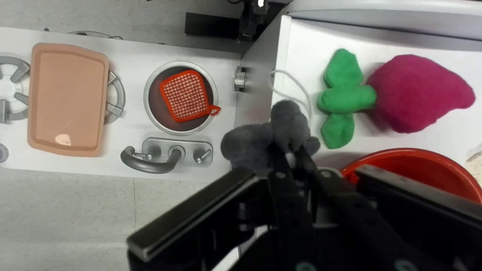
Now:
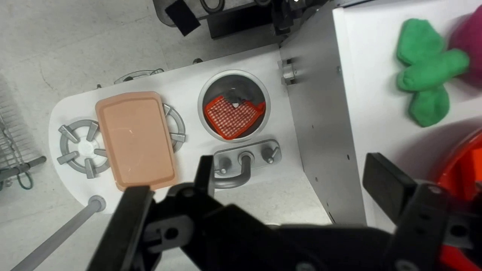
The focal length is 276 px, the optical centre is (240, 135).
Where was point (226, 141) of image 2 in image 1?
[163, 130]
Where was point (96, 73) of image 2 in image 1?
[52, 22]
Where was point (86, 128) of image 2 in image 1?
[15, 67]
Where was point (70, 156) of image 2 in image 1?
out of view
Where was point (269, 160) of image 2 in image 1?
[198, 160]
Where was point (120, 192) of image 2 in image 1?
[30, 147]
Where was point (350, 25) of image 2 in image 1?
[293, 36]
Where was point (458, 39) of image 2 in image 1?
[373, 78]
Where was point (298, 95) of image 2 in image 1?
[243, 105]
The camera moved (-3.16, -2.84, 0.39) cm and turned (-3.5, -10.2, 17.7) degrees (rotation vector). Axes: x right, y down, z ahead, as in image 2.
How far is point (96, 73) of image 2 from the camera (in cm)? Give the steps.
Same point in image 1: (52, 22)
Lens distortion: small
Corrected for the turn = (52, 22) rotated by (3.5, 10.2, -17.7) degrees = (89, 66)
Shift in x = 89 − 96 = -7 px, too small to triangulate
Depth ≈ 108.5 cm
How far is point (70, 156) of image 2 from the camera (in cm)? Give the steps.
Same point in image 1: out of view, so can't triangulate
Depth ≈ 65.9 cm
